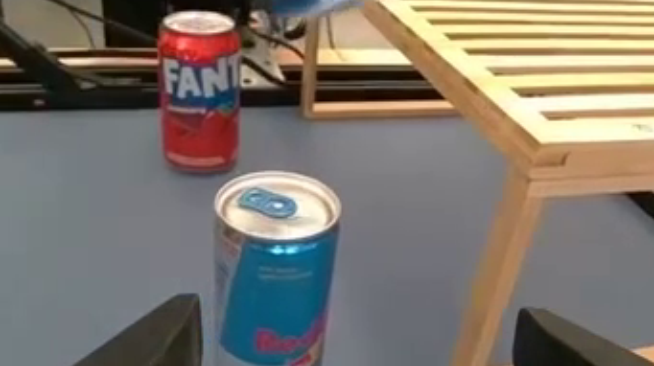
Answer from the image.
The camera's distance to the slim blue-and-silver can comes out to 25.7 centimeters.
